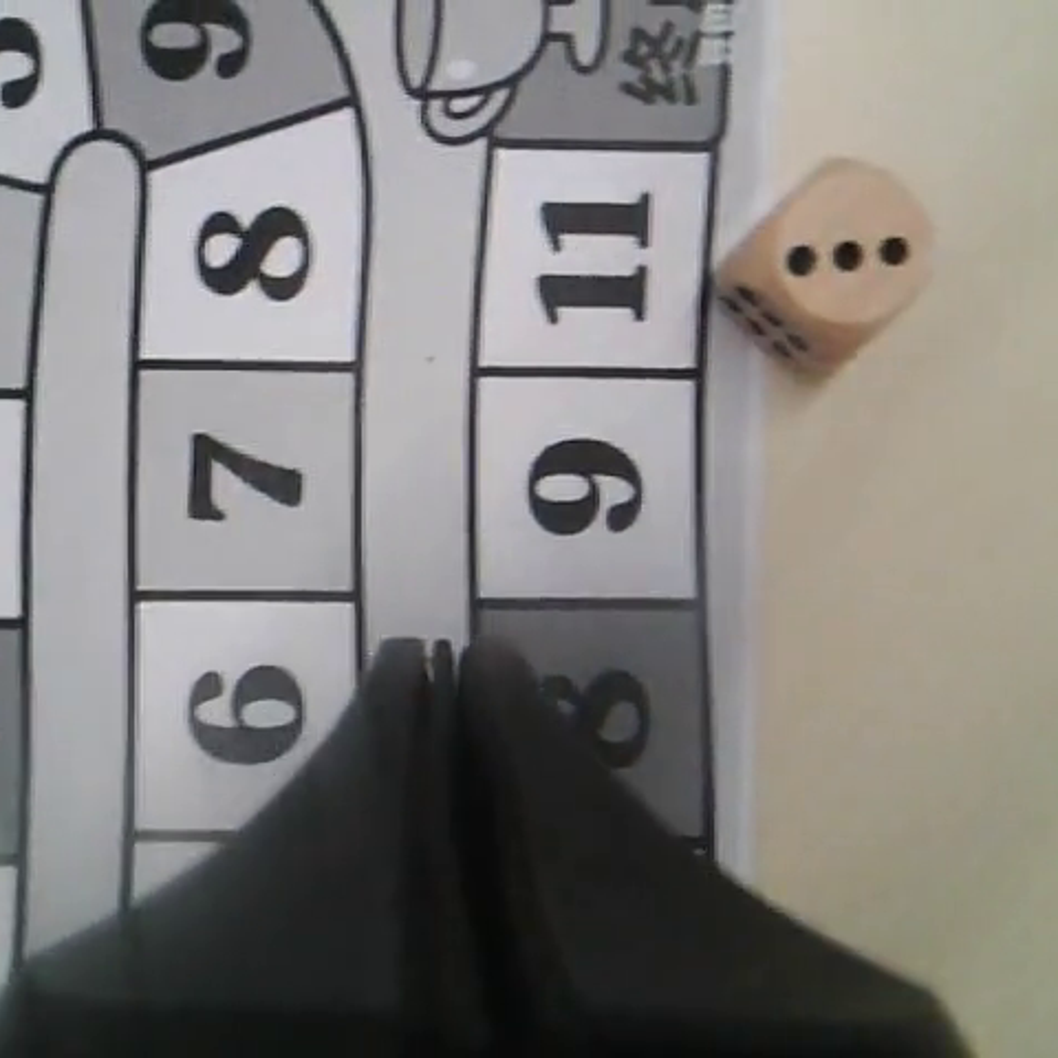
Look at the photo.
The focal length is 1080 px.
width of the die? Write numbers in words.
Four centimetres
